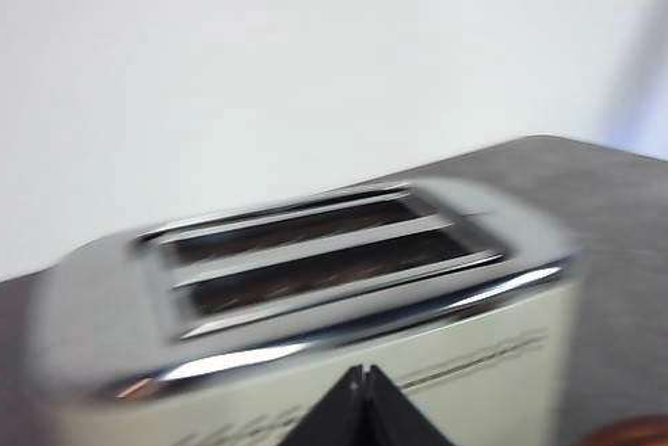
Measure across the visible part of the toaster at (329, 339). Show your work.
Actual span ~ 23.3 cm
Endpoints: (28, 345), (567, 335)
Apparent span = sqrt((567 - 28)**2 + (345 - 335)**2) = 539 px
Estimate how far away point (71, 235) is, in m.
0.711
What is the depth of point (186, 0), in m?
0.687
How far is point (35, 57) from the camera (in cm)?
63.1
